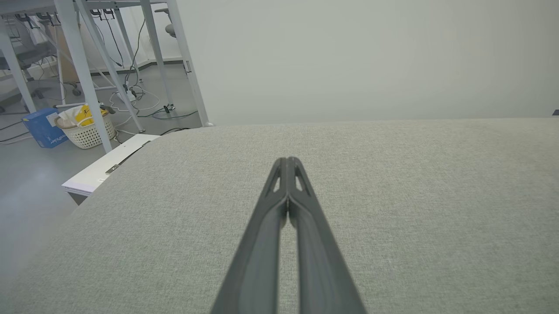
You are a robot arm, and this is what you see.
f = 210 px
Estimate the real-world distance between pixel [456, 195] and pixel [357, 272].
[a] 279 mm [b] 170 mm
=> [b] 170 mm
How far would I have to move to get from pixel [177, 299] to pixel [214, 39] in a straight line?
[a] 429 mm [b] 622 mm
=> [b] 622 mm
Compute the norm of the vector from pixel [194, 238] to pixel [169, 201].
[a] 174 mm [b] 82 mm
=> [b] 82 mm
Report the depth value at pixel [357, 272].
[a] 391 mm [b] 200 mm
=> [b] 200 mm
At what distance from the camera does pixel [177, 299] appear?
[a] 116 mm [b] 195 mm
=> [b] 195 mm
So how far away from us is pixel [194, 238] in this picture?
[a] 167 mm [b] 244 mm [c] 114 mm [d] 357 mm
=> [b] 244 mm
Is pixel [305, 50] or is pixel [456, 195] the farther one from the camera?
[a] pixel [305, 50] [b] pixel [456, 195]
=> [a] pixel [305, 50]
